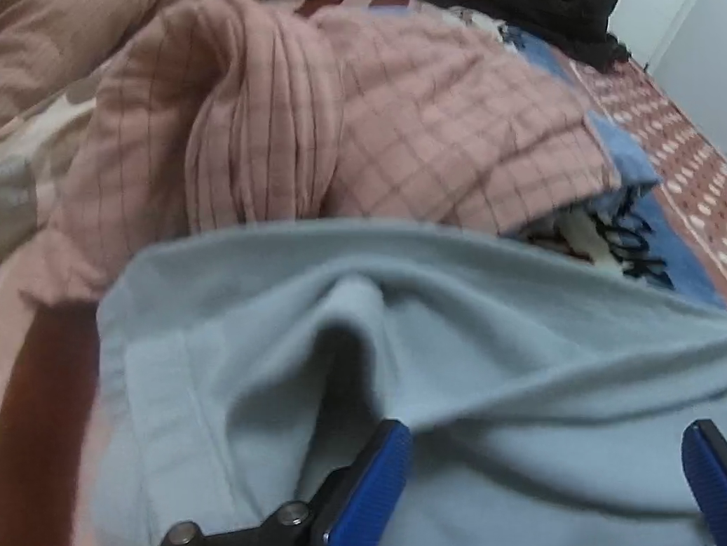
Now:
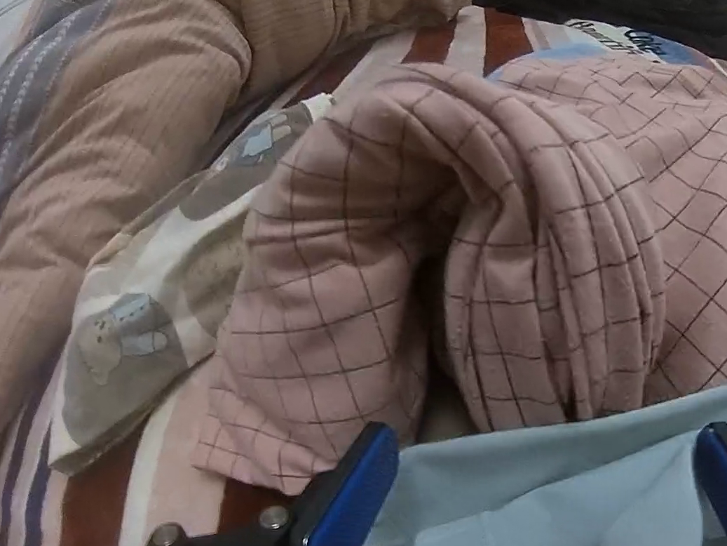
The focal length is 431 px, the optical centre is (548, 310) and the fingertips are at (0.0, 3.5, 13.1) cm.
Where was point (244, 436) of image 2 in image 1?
[55, 259]
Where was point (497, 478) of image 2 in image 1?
[196, 280]
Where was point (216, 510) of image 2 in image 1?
[25, 333]
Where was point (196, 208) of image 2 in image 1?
[77, 94]
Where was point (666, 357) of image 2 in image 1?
[329, 203]
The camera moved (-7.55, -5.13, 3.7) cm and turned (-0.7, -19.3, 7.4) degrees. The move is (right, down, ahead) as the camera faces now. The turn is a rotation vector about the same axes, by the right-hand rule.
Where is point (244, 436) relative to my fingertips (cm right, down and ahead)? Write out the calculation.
Same point in image 1: (55, 259)
Lens distortion: too large to triangulate
Depth by eye ~ 14.2 cm
Right of the camera ~ -12.8 cm
Down from the camera ~ 5.3 cm
Offset = (right, down, depth) - fingertips = (-12.8, 5.3, 14.2) - (0.0, 3.5, 13.1) = (-12.8, 1.8, 1.1) cm
Would closing now pinch that exact spot? no
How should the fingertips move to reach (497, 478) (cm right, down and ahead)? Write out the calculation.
Same point in image 1: (196, 280)
Lens distortion: significant, but it mostly cancels in the depth
Corrected for the turn = (196, 280) rotated by (0.7, 19.3, -7.4) degrees = (390, 310)
Disparity in y = 310 - 478 = -168 px
Pixels from centre = 310 - 310 = 0 px
Depth = (focal length * move down - pixels from centre * move ahead) / disparity = (431 * (-5.13) - 0 * 3.7) / (-168) = (-2211.03 - 0) / (-168) = -2211.03 / (-168) = 13.2 cm
Right of the camera ~ -1.7 cm
Down from the camera ~ 5.5 cm
Offset = (right, down, depth) - fingertips = (-1.7, 5.5, 13.2) - (0.0, 3.5, 13.1) = (-1.7, 2.0, 0.1) cm
Would closing now pinch that exact spot? no
